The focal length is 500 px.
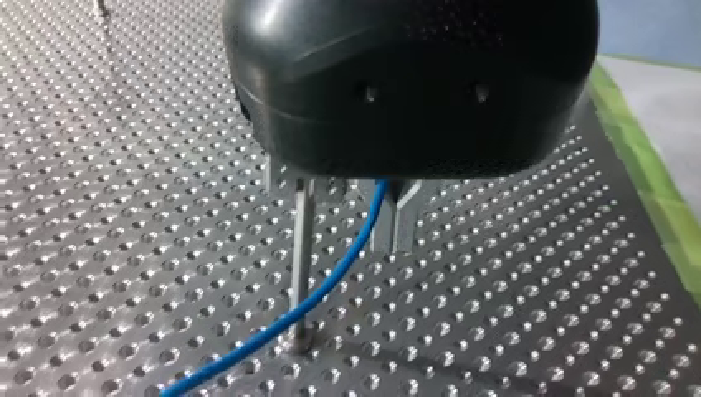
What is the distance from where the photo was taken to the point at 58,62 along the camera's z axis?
46.6 centimetres

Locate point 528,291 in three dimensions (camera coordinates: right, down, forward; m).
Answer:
(0.109, 0.049, 0.319)

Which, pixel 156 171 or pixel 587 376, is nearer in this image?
pixel 587 376

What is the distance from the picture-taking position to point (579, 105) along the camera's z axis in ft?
1.781

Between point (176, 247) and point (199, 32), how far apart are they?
34.1cm

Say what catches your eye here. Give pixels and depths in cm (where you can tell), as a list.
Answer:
- blue cable (331,282)
- post (300,265): 22.6 cm

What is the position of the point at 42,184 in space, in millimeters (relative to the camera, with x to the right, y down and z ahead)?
(-209, -20, 335)

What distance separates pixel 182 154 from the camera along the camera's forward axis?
38.1cm

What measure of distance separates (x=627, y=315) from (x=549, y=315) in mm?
52

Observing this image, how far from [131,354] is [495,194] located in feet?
0.907

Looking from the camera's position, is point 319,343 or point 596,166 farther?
point 596,166

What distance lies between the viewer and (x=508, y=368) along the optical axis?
0.271 metres

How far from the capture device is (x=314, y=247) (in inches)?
12.71

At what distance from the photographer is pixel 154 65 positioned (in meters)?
0.485

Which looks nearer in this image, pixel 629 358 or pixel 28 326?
pixel 28 326

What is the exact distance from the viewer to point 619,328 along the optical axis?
304mm

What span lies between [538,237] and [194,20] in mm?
454

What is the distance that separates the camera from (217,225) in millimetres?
328
